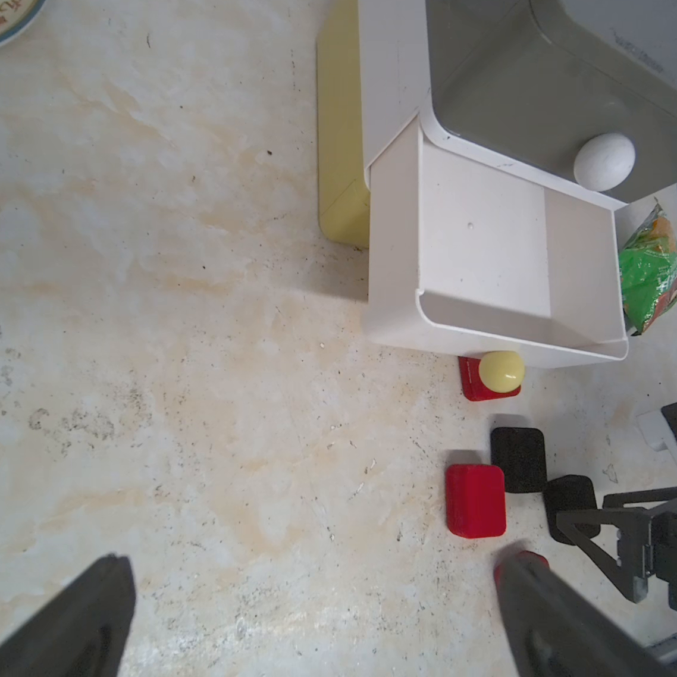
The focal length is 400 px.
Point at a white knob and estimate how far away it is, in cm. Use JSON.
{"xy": [606, 157], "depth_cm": 22.0}
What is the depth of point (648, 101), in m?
0.201
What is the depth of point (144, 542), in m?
0.256
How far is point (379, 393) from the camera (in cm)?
35.2
